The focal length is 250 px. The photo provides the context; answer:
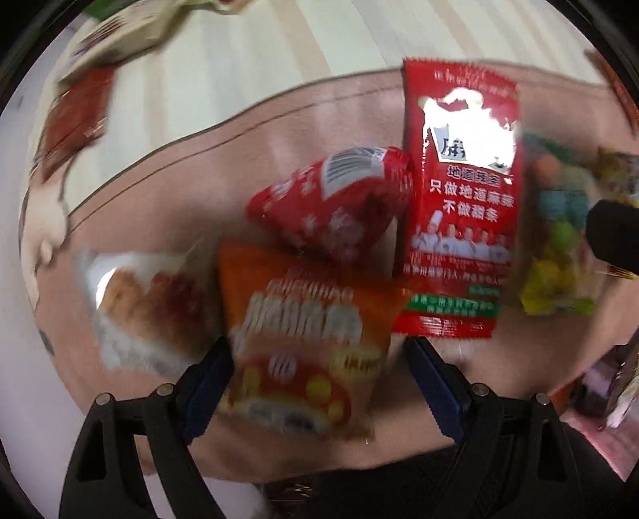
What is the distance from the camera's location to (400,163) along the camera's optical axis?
8.4 cm

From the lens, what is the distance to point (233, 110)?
0.094m

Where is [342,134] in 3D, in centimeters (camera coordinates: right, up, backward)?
(0.9, 5.7, -9.5)

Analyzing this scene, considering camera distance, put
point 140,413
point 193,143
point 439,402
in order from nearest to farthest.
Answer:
point 140,413, point 439,402, point 193,143

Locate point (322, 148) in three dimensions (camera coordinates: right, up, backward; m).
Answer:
(0.001, 0.050, -0.096)

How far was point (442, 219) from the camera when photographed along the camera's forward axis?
0.292 ft

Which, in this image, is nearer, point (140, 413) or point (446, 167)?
point (140, 413)

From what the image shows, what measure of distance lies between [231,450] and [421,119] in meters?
0.233

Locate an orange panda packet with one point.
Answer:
(303, 339)

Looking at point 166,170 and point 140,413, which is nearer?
point 140,413

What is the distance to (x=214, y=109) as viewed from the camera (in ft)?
0.310

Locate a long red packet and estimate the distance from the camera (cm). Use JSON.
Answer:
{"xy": [459, 200], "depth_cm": 8.5}

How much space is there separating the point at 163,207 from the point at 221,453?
18.1 centimetres

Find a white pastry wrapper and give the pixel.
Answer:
[147,304]

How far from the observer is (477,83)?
0.068 metres

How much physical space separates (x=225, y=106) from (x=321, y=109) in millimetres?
47

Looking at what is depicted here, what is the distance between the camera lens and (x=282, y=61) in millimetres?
89

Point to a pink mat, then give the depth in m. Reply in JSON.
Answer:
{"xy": [179, 180], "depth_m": 0.104}

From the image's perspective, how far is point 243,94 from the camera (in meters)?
0.093

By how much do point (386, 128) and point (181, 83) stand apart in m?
0.116

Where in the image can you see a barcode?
[352, 167]

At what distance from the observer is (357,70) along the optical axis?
0.087 meters
